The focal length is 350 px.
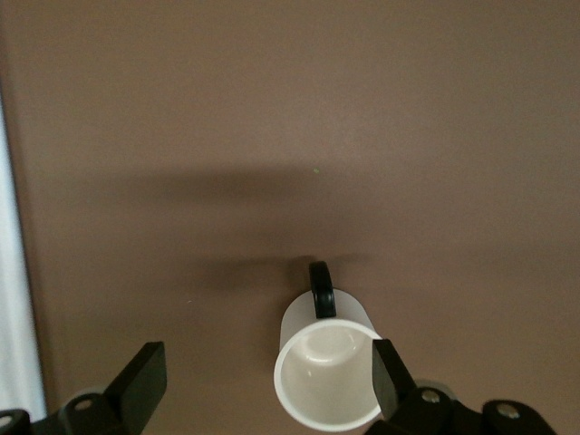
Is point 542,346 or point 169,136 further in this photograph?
point 542,346

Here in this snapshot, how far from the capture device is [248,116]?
1.059ft

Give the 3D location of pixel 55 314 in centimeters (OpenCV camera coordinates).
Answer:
(-24.2, 9.8, 35.5)

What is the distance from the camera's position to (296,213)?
0.34 metres

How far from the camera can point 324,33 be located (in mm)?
310

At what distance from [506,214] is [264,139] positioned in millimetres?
245

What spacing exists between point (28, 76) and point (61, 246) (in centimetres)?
15.9

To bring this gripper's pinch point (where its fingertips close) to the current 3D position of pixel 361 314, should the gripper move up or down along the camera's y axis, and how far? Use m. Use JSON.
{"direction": "down", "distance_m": 0.026}

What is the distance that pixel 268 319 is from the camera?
358 millimetres

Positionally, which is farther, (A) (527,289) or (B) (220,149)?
(A) (527,289)

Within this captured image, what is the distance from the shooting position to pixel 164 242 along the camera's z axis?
1.125 ft

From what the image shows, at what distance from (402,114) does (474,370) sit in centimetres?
27.5

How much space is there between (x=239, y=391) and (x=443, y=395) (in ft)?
1.03

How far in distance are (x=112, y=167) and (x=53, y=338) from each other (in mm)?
191

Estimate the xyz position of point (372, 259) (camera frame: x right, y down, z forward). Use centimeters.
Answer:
(7.9, 4.0, 34.7)

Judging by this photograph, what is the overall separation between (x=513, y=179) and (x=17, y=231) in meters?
0.48

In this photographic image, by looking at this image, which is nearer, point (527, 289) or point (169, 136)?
point (169, 136)

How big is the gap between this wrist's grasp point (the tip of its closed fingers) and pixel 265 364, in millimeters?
223

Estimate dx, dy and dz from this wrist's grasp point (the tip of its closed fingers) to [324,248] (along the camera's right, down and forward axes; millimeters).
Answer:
(43, -30, 182)

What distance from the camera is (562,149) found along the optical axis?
0.33 metres

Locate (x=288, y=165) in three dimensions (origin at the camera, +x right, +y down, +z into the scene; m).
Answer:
(-0.003, -0.050, 0.331)

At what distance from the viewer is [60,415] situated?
0.10m

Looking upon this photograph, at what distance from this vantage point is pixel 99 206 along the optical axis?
0.34 m

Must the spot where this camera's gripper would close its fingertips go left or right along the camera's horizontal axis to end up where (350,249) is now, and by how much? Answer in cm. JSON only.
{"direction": "right", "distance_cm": 6.8}

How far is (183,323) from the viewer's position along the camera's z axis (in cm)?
35.8
